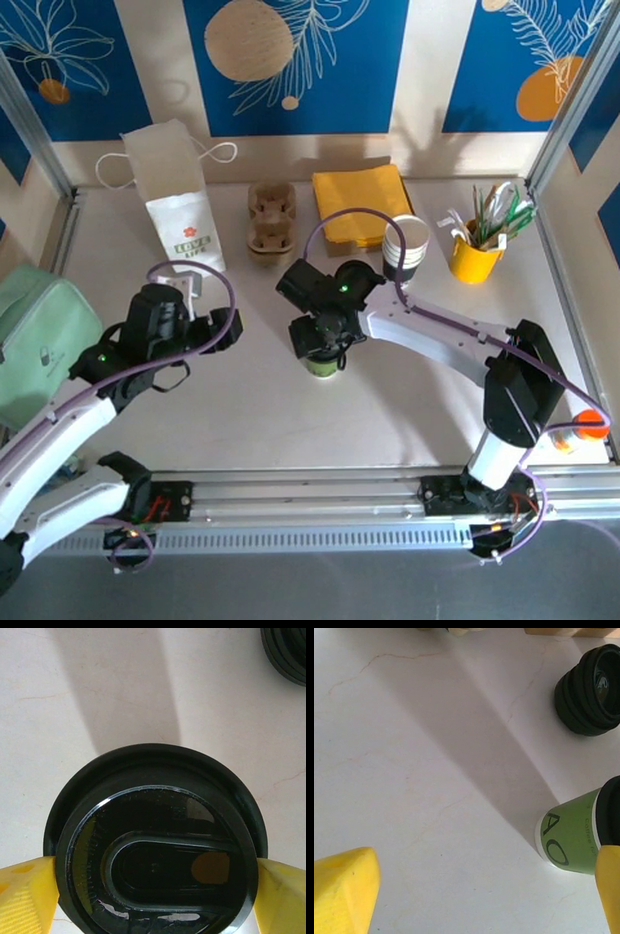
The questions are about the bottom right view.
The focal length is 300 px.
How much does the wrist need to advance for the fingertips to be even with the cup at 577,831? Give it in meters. Around 0.119 m forward.
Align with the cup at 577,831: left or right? right
